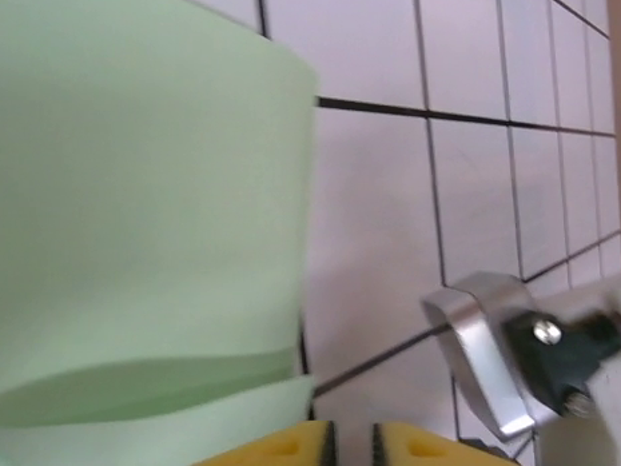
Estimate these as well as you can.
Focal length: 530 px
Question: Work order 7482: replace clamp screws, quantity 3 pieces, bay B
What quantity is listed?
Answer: 3 pieces

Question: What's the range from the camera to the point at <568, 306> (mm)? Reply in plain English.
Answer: I'd say 127 mm.

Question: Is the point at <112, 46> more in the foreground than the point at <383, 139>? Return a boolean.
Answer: True

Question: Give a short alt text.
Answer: Pale green folded item on gridded surface

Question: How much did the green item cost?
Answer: Can't tell from the photo.

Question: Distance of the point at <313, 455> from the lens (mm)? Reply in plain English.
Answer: About 75 mm from the camera.

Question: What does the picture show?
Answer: A blurry close-up of a pale green, folded sheet-like item on a white surface with dark grid lines, with a metal clamp-like part at the right and yellow gripper tips at the bottom.

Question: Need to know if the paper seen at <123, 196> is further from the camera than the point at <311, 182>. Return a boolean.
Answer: False

